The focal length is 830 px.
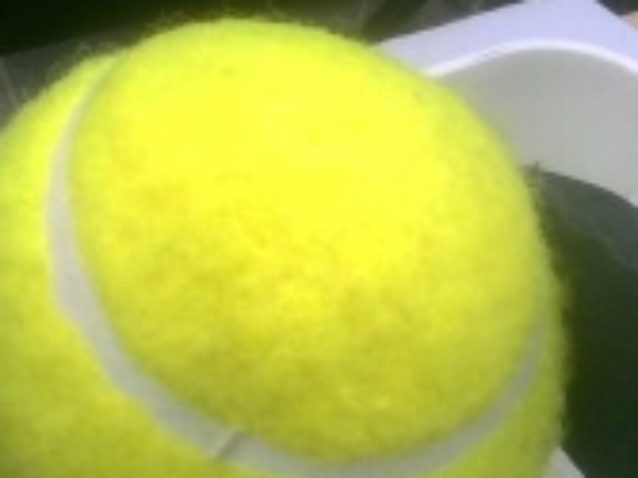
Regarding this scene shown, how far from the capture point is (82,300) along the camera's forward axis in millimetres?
70

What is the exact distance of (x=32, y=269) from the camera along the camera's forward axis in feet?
0.24

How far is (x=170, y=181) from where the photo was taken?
0.234ft

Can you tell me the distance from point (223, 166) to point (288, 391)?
2.0 centimetres

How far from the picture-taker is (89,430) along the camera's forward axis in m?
0.07

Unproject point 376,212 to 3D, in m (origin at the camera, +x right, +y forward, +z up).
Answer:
(0.005, 0.075, 0.002)

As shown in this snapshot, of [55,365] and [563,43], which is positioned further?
[563,43]

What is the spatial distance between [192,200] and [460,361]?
0.03 metres

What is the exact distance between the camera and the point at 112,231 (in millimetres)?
70

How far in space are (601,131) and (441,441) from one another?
0.413 feet

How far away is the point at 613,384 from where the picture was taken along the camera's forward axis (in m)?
0.09

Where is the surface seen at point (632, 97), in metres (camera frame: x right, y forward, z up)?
(0.061, 0.179, 0.029)

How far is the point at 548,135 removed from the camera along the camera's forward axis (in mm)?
192

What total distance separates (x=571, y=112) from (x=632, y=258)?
10.9 cm

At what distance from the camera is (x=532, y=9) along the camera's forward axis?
37.1 centimetres

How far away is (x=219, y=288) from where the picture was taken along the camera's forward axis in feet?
0.23

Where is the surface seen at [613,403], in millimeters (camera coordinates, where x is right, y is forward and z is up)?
(27, 88, -15)

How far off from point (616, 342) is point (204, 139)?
4.4 centimetres
